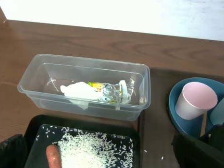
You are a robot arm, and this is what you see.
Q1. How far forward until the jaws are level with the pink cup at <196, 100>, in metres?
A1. 0.247 m

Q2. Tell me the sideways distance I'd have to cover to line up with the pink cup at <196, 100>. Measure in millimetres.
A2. Right by 233 mm

